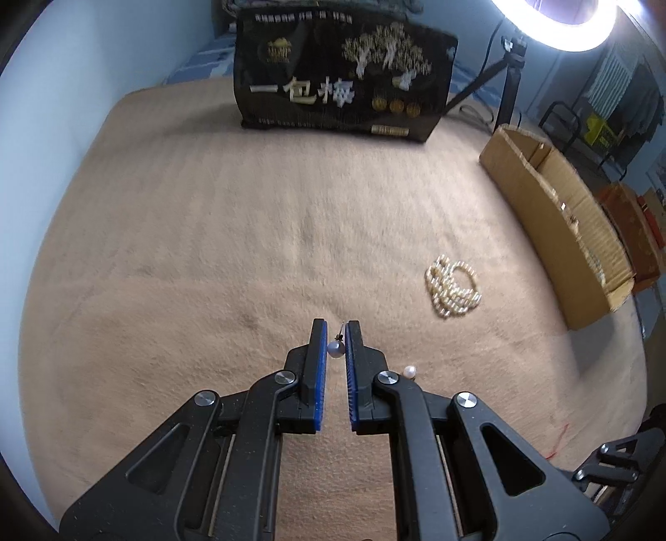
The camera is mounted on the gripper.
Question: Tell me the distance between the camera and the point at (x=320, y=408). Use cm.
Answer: approximately 6.9 centimeters

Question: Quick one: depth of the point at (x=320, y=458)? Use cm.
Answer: approximately 12.3 centimeters

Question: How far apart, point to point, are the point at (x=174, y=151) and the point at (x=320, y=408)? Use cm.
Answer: approximately 28.9 centimeters

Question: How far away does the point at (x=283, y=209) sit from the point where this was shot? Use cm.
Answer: approximately 20.5 centimeters

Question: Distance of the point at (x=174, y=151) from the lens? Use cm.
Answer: approximately 22.6 centimeters

